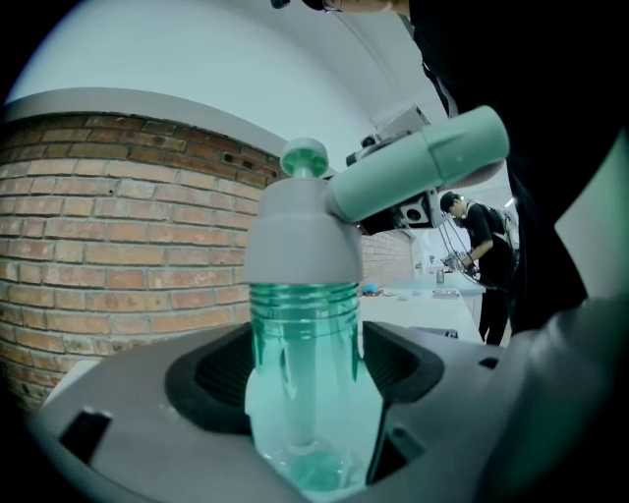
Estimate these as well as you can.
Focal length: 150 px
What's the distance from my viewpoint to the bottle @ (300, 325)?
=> roughly 6.7cm
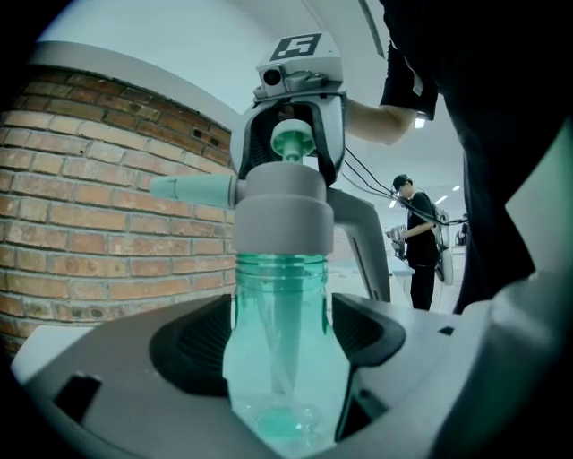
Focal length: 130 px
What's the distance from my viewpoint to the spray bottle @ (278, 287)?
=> roughly 6.0cm
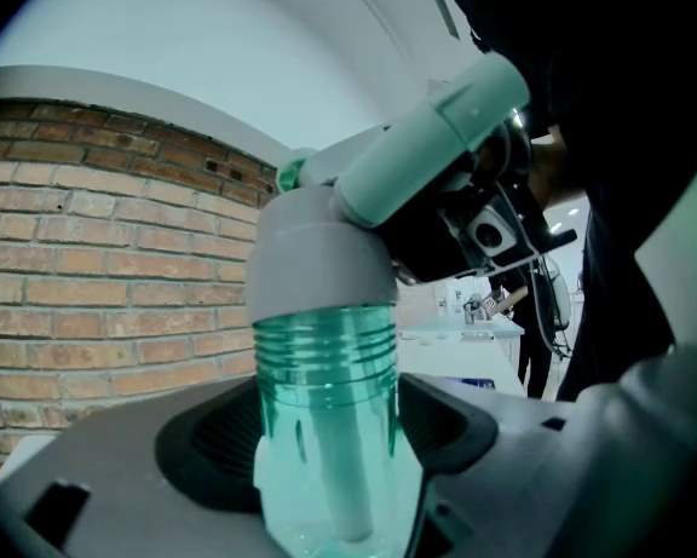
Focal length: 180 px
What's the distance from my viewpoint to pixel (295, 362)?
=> roughly 6.2cm
